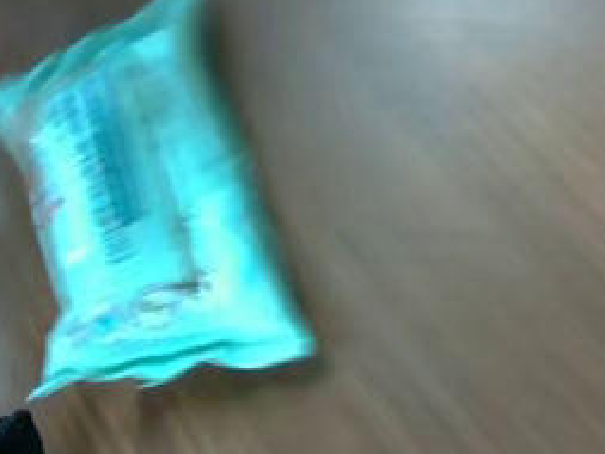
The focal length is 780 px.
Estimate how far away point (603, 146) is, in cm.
22.5
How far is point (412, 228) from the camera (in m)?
0.243
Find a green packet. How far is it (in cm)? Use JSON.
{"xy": [111, 125], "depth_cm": 24.8}
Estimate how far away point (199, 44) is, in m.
0.268
